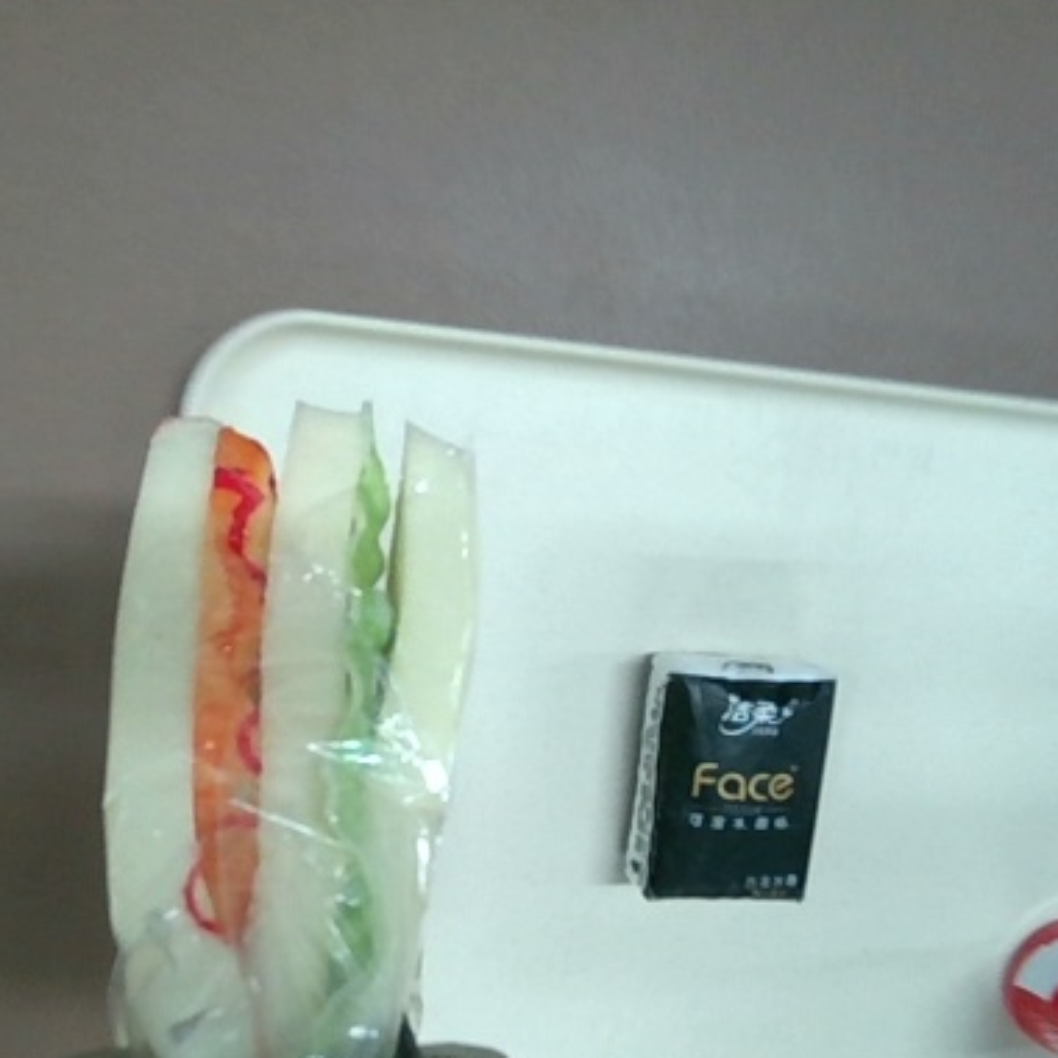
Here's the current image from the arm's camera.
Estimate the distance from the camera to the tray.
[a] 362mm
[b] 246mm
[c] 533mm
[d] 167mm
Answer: [a]
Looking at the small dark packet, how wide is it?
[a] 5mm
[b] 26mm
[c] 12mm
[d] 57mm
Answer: [d]
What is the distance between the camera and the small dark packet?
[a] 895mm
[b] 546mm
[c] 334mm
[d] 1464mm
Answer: [c]
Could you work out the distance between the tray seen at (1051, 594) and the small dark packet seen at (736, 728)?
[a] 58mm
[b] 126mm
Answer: [b]
